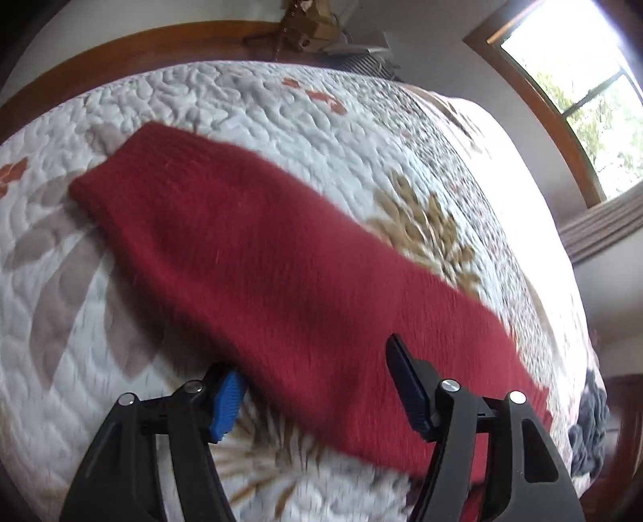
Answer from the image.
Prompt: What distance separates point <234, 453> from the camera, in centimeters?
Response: Approx. 8.5 cm.

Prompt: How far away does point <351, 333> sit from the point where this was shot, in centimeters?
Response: Approx. 13.0 cm.

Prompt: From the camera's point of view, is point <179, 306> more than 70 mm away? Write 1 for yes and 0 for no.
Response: 1

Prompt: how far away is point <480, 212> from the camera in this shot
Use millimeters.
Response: Approx. 301 mm.

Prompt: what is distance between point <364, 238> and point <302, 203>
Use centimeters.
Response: Approx. 4.9 cm.

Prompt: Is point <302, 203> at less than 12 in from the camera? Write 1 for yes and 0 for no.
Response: 1

